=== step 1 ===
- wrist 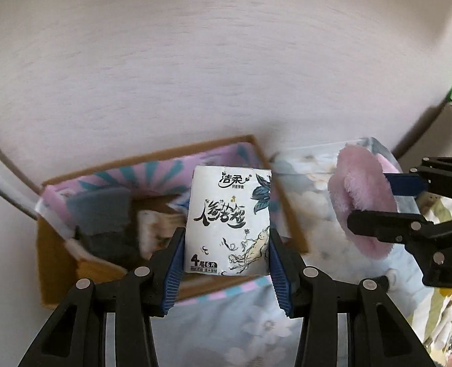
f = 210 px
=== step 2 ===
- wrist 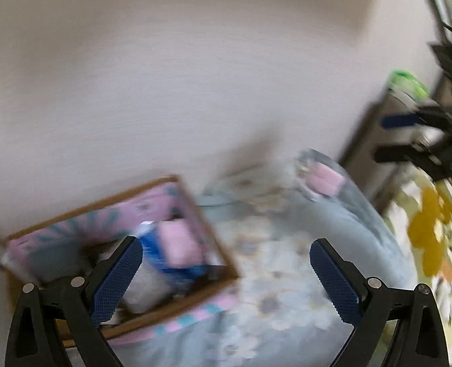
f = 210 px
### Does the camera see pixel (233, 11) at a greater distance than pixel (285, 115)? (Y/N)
N

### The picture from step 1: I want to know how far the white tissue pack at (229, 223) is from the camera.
11.6 centimeters

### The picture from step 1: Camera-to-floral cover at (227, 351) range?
22.4 centimeters

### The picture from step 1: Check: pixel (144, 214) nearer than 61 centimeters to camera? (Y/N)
Y

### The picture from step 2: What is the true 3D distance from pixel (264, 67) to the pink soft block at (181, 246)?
27.6 centimeters

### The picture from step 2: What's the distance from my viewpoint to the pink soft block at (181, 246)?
27.9 centimeters

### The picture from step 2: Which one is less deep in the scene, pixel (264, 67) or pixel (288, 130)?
pixel (264, 67)

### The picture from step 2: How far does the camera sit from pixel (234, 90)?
26.0 centimeters

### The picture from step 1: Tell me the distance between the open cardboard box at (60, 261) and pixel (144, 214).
15.9 centimeters

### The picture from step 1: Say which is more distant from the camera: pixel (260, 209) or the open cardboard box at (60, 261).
the open cardboard box at (60, 261)

